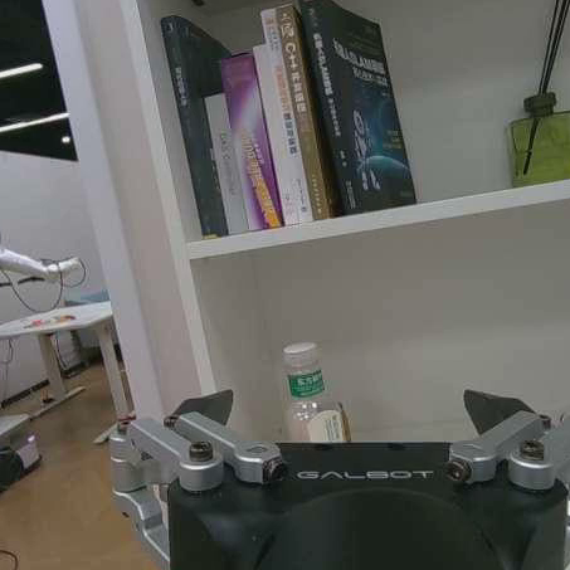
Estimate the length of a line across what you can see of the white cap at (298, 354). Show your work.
Actual span ≈ 4.2 cm
Edge pixels: (283, 354), (317, 354)
Span in the image = 317 - 283 = 34 px
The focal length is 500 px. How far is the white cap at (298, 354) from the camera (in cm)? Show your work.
Distance = focal length · actual span / span in the image = 500 · 4.2 / 34 = 61.8 cm
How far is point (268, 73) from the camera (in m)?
0.562
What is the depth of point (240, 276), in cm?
72.0
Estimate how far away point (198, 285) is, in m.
0.563
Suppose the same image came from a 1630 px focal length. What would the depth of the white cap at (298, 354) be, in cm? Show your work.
Distance = focal length · actual span / span in the image = 1630 · 4.2 / 34 = 201.4 cm
